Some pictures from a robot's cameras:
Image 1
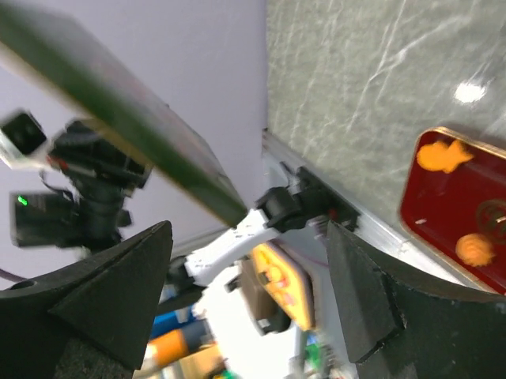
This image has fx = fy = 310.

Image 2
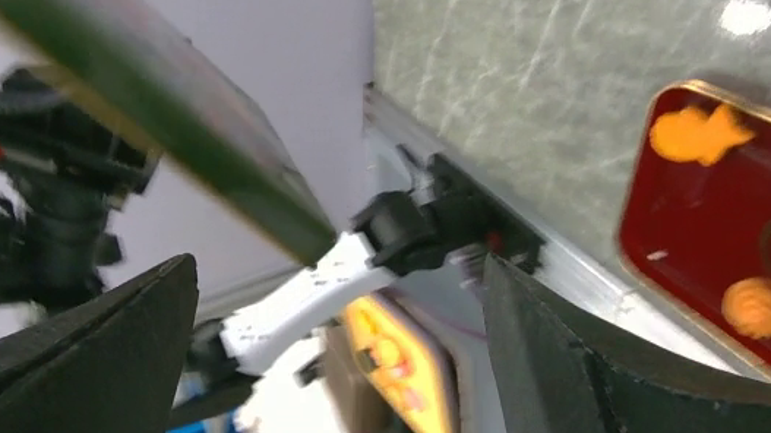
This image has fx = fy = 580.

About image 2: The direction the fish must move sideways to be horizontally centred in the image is left.
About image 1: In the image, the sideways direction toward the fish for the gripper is right.
